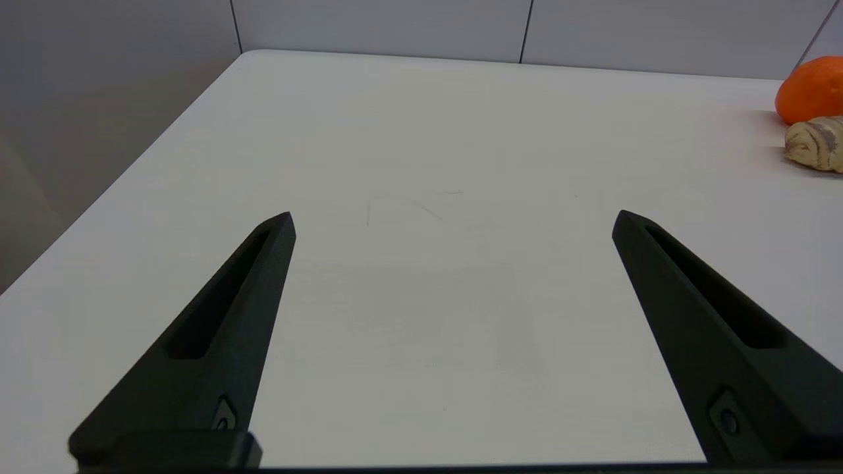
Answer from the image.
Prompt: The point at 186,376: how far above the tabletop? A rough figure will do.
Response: 0.14 m.

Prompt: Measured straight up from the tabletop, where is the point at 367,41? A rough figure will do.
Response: 0.02 m.

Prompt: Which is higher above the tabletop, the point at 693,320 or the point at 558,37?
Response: The point at 693,320.

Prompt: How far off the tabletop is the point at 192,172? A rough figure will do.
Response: 0.00 m.

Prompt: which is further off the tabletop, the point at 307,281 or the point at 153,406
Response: The point at 153,406.

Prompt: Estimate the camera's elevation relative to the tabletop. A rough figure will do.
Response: 0.20 m.

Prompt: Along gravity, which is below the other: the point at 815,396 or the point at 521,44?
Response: The point at 521,44.

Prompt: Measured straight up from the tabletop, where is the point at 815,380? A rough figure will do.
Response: 0.14 m.

